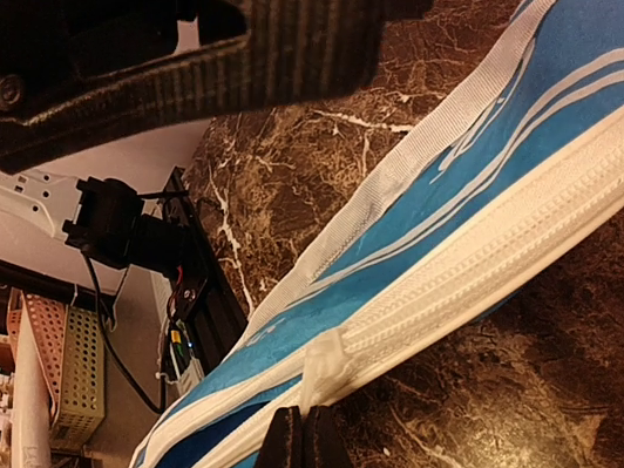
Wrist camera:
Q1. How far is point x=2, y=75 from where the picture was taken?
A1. 2.1 inches

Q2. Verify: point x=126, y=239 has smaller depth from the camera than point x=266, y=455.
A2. no

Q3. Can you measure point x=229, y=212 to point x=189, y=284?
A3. 3.5 inches

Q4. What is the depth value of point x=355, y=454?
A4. 8.2 inches

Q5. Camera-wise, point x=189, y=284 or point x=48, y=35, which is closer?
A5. point x=48, y=35

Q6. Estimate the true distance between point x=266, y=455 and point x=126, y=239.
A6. 15.3 inches

